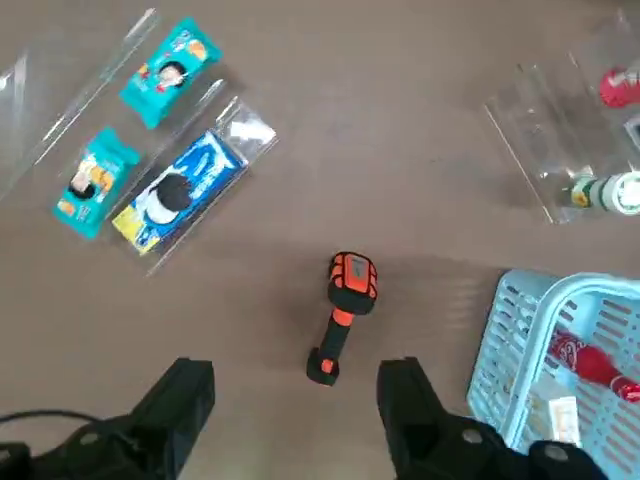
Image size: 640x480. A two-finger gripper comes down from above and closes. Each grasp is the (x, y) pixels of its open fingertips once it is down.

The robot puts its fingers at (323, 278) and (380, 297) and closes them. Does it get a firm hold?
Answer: Yes

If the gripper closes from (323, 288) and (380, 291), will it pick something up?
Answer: Yes

